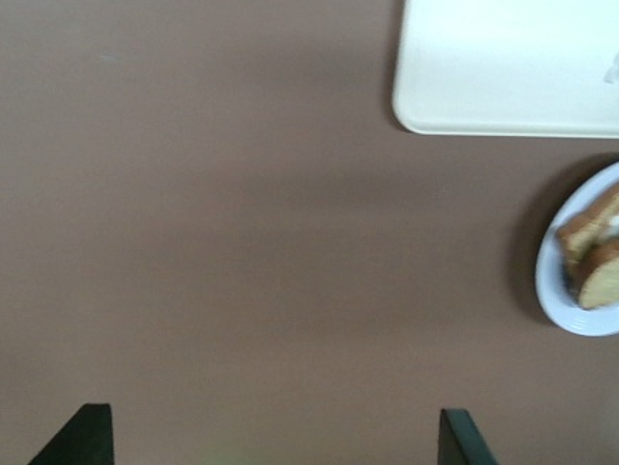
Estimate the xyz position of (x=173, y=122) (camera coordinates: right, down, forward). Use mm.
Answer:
(-117, -95, 478)

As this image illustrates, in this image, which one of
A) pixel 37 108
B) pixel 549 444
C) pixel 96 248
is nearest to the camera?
pixel 37 108

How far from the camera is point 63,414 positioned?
1.849 ft

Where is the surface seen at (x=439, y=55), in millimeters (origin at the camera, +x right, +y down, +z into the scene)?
(119, -163, 506)

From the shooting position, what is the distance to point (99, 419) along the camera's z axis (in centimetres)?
14.2

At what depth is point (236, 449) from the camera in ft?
2.079

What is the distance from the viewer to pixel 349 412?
652 millimetres

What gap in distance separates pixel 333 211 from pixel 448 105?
149 mm

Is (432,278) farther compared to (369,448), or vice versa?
(369,448)

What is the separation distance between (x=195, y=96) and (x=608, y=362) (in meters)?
0.622

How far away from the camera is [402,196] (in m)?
0.558

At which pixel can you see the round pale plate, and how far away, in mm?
(561, 294), 623 mm

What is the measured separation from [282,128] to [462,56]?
0.180 metres

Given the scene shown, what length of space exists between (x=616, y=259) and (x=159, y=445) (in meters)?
0.519

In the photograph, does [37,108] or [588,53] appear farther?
[588,53]

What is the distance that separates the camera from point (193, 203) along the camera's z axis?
1.675ft

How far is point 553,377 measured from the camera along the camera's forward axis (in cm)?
71.0

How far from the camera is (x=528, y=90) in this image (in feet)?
1.775
